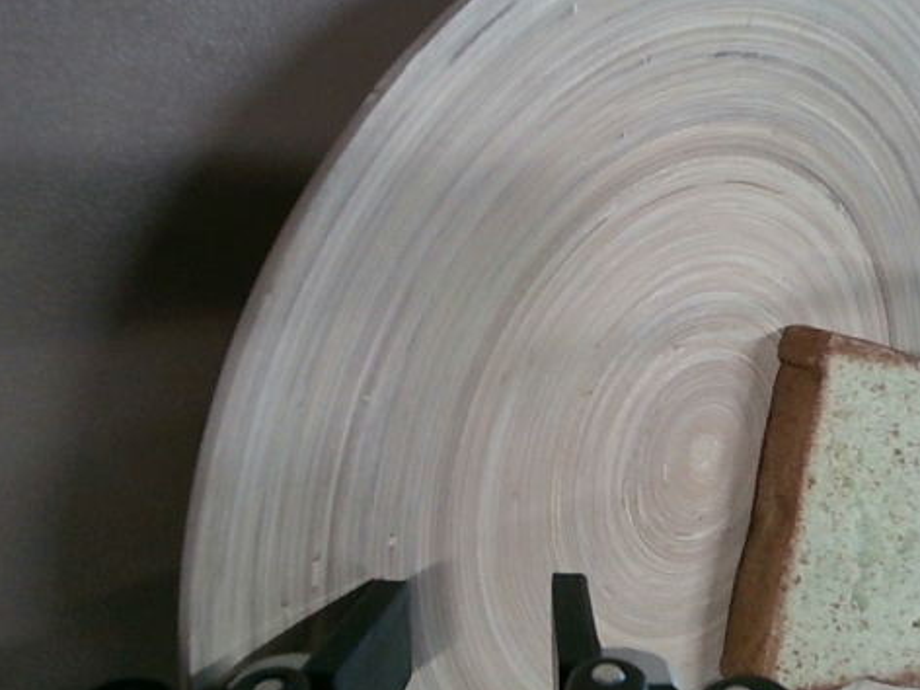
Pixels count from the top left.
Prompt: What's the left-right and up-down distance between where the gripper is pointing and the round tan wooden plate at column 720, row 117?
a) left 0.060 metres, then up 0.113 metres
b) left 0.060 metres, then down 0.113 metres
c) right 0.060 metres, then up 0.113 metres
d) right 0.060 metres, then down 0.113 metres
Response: c

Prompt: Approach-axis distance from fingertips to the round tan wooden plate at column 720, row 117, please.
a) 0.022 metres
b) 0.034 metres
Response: b

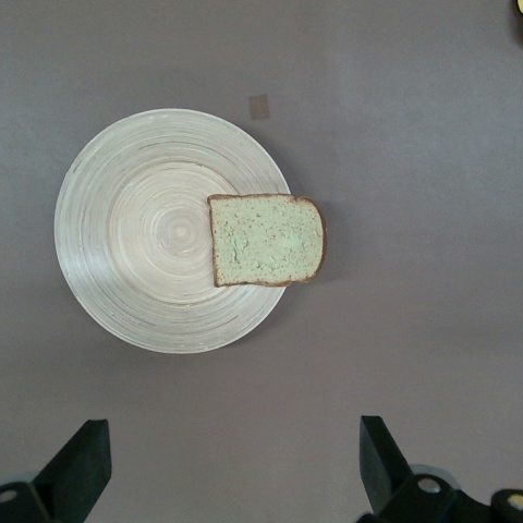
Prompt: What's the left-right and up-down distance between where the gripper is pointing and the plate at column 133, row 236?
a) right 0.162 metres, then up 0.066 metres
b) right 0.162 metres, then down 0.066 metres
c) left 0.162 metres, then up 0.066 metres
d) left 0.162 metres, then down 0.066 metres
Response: c

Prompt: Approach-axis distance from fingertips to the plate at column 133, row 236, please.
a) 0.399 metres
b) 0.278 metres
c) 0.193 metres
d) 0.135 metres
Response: a

